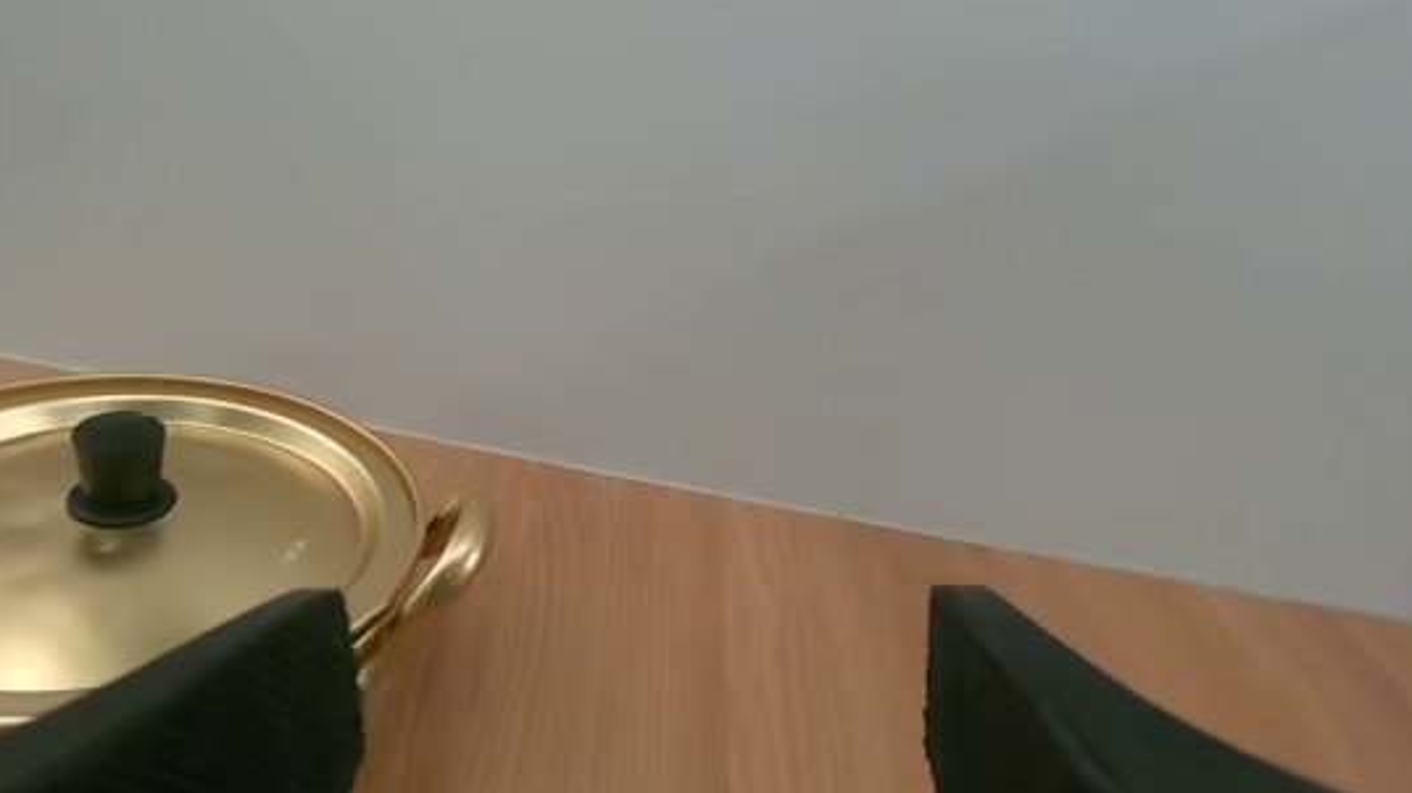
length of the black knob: 0.030 m
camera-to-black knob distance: 0.261 m
